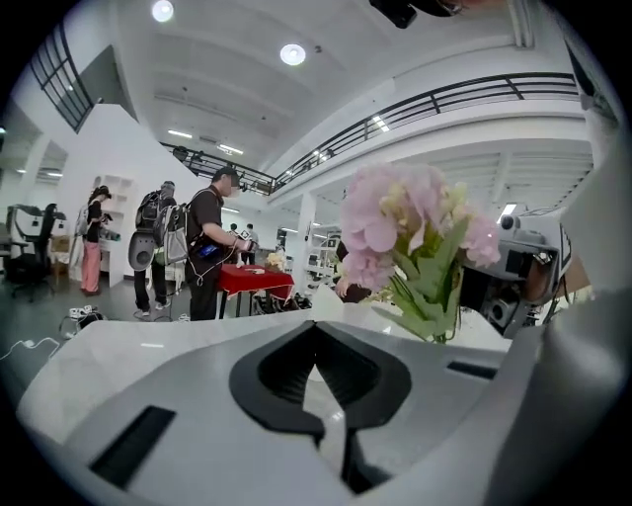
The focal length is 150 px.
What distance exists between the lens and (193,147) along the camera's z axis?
4970mm

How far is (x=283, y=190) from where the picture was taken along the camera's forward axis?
3.819 metres

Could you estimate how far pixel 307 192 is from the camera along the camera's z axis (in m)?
3.036

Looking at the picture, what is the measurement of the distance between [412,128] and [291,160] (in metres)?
5.107

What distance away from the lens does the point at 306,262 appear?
10.093 feet

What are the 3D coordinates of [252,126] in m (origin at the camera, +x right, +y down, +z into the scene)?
(-2.450, -4.973, 4.626)

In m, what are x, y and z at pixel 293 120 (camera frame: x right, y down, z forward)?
(-0.741, -4.785, 4.370)

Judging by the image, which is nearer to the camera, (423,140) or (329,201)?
(423,140)

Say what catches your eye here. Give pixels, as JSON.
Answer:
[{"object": "flowers", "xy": [405, 237]}]

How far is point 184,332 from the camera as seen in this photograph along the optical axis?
29.5cm

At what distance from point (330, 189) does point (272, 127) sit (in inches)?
182.12

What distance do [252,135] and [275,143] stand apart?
105.0 cm

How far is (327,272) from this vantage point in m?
2.644

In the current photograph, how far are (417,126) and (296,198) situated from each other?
277.0 cm

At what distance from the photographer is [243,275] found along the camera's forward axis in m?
1.243

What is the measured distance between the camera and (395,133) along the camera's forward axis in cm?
151.1
